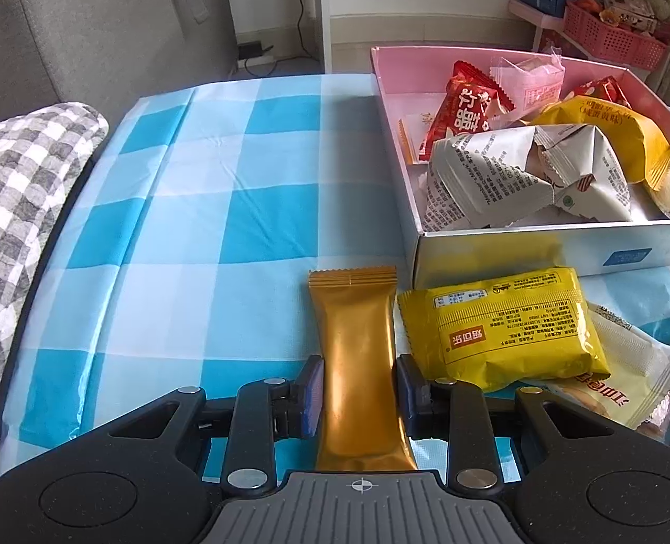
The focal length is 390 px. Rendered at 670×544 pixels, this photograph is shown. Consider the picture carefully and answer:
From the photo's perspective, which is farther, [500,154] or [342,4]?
[342,4]

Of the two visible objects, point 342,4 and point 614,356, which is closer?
point 614,356

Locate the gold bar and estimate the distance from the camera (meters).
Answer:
[357, 358], 0.150 meters

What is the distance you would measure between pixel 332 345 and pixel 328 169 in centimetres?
13.2

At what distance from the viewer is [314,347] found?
179 mm

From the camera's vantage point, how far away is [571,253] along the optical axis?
169 millimetres

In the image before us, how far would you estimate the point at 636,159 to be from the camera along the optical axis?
182 mm

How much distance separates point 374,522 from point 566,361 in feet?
0.399

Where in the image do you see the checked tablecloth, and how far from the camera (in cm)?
(216, 201), 23.6 cm

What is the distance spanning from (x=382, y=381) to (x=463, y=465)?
7.8 cm

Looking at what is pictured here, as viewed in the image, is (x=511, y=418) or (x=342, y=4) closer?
(x=511, y=418)

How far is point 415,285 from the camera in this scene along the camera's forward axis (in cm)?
18.6

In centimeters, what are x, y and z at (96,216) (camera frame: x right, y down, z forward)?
(-16.7, -3.8, 23.6)

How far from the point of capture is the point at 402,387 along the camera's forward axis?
12.0 centimetres

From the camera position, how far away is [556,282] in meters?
0.157

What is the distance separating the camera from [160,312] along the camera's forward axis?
0.192 m

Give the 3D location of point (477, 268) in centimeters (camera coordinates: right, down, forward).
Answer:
(6.6, -0.2, 17.4)

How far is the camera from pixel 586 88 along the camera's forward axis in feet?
0.846

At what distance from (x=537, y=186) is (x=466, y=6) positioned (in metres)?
1.214
